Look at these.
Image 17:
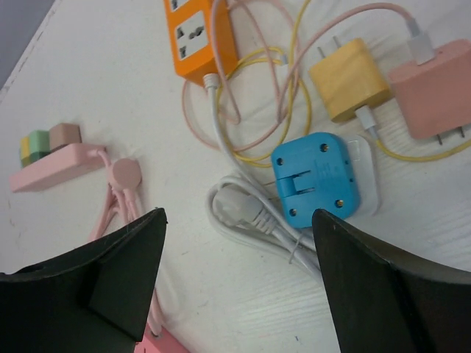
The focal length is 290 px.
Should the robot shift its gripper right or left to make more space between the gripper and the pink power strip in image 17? right
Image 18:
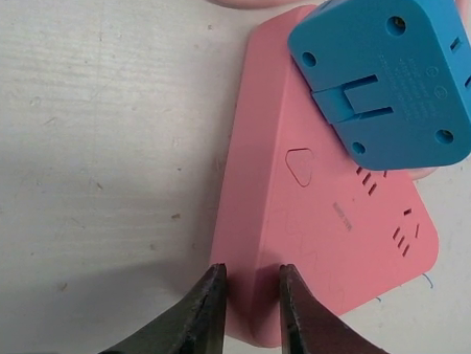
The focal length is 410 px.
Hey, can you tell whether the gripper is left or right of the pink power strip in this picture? left
